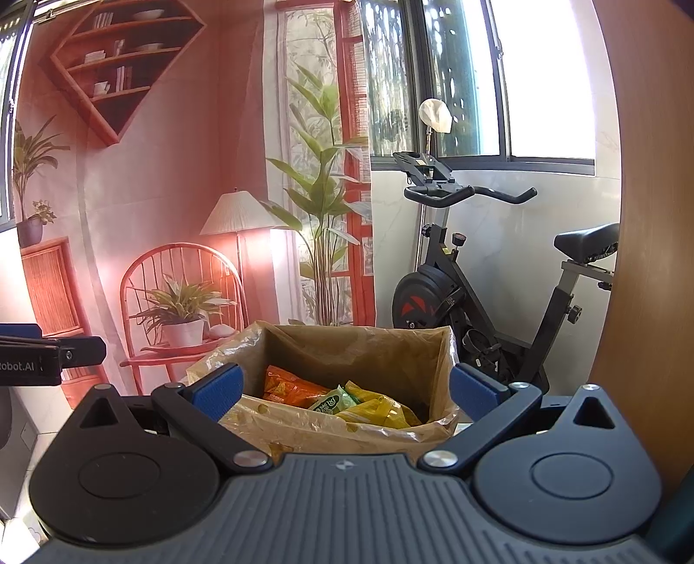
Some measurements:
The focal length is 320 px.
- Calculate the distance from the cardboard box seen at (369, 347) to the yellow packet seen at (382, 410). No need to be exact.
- 5 in.
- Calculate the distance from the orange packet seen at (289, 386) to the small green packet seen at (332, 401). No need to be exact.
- 3 in.
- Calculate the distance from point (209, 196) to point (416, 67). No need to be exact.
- 57 in.
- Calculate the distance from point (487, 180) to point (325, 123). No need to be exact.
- 29 in.
